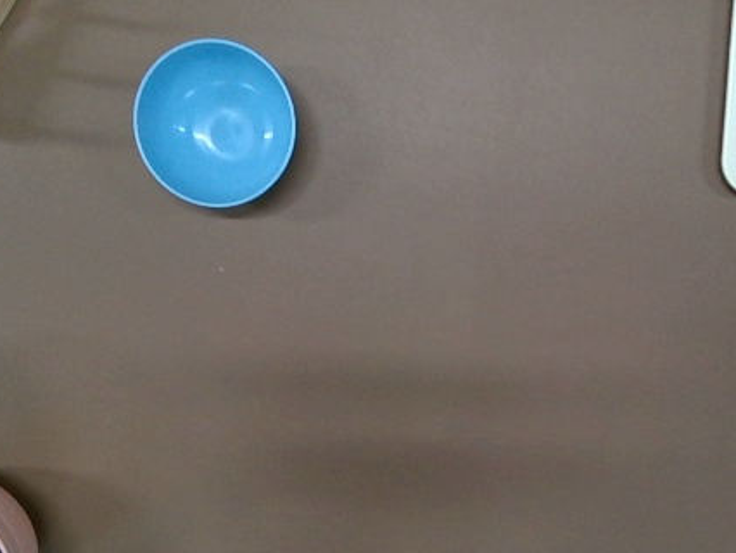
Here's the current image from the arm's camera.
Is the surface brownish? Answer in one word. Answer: Yes
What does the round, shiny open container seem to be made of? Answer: Glossy plastic or melamine
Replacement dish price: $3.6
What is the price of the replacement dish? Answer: The replacement dish costs $3.6.
I'm checking: the spot at (636, 135) further than 80 cm from the camera? Answer: No
What depth would a depth sensor at the camera report for the blue bowl seen at (216, 125)? Roughly is fine. Answer: 61 cm
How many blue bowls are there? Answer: There is one blue bowl.
